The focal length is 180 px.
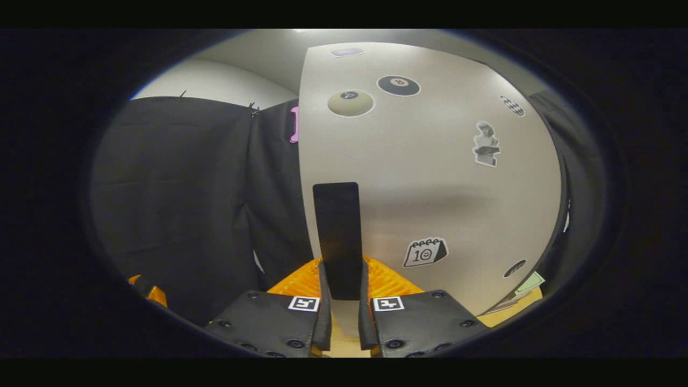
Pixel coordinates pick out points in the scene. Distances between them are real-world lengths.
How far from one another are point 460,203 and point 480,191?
29 millimetres

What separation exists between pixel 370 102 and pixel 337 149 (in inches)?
2.57

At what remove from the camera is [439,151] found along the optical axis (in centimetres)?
13.9

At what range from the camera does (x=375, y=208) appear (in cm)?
14.7

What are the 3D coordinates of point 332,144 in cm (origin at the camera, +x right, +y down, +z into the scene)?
(-1.1, -5.4, 14.7)

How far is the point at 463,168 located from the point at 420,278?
0.129 meters

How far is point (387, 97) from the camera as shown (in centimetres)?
14.1

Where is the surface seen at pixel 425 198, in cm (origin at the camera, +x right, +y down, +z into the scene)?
(7.2, 0.1, 14.2)

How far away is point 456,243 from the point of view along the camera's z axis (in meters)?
0.140

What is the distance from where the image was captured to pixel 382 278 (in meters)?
0.098

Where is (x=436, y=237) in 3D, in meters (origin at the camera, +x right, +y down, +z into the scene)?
(0.086, 0.043, 0.142)

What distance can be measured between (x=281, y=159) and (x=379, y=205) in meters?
0.534

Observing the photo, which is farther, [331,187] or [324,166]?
[324,166]

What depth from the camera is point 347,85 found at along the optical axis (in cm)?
14.4

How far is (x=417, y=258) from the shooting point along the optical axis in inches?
5.70

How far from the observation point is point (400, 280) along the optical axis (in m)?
0.092

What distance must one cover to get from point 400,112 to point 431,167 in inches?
2.65

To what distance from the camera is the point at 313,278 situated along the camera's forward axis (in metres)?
0.098
